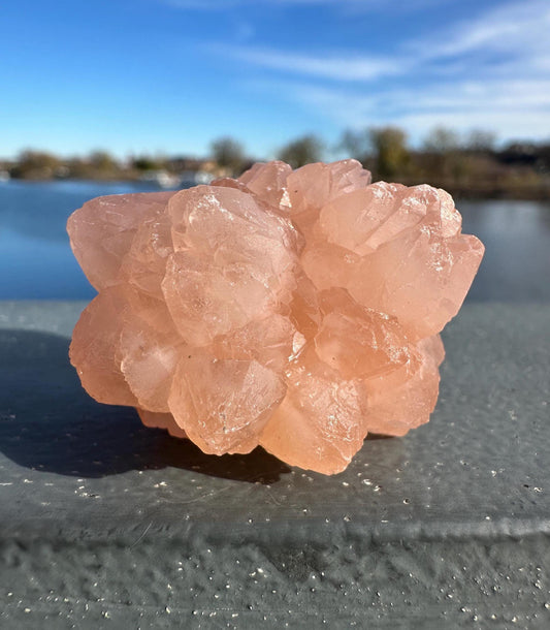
open gripper how much for the pink quartz specimen (centimeters)?
about 6.0 cm

the depth at the pink quartz specimen (centimeters)?
about 14.3 cm

